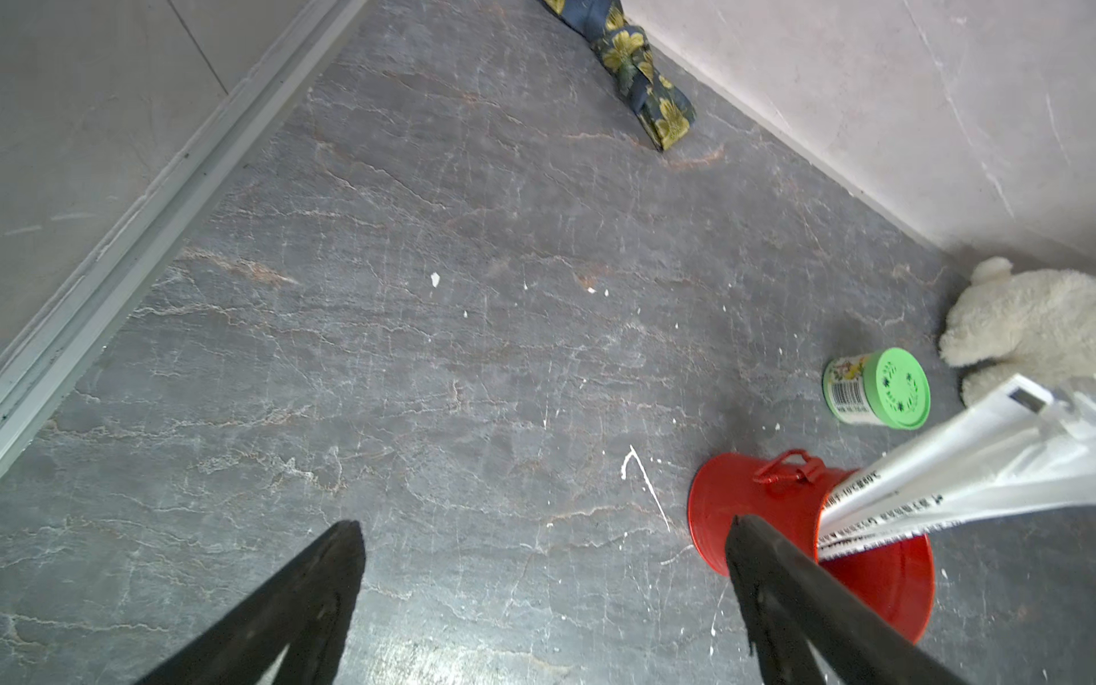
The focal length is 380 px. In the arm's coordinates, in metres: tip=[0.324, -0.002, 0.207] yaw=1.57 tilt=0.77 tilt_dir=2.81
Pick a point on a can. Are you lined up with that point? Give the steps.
Can: at (721, 504)
Going straight down, the gripper lands at: (465, 472)
Error right in the picture ≈ 0.185 m
Error up in the picture ≈ -0.023 m
Picture right, in the arm's axes = (cos(yaw), sin(yaw)) = (cos(1.57), sin(1.57)) = (0.001, 1.000)
Picture up, in the arm's axes = (-sin(yaw), cos(yaw)) = (-1.000, 0.001)
Move = error right * picture right + error up * picture up = 0.185 * (0.001, 1.000) + (-0.023) * (-1.000, 0.001) = (0.023, 0.185) m
Target = tip + move = (0.324, -0.002) + (0.023, 0.185) = (0.347, 0.183) m
Length of the move = sqrt(0.023^2 + 0.185^2) = 0.186 m
Lined up (within 0.02 m)? 0.186 >= 0.02, so no
